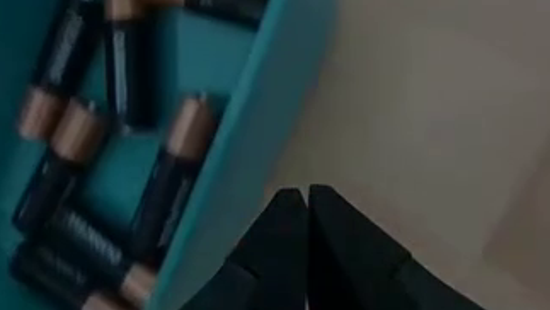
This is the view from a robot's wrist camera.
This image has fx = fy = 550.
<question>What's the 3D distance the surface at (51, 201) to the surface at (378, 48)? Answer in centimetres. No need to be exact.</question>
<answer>about 11 cm</answer>
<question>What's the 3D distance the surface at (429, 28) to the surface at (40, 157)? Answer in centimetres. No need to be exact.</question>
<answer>about 13 cm</answer>
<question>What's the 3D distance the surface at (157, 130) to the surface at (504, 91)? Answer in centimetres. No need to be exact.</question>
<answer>about 10 cm</answer>
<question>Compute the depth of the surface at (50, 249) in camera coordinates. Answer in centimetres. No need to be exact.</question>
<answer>about 18 cm</answer>
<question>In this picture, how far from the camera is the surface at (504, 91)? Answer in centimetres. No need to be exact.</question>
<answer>about 13 cm</answer>
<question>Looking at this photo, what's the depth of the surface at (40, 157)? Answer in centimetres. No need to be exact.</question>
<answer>about 18 cm</answer>
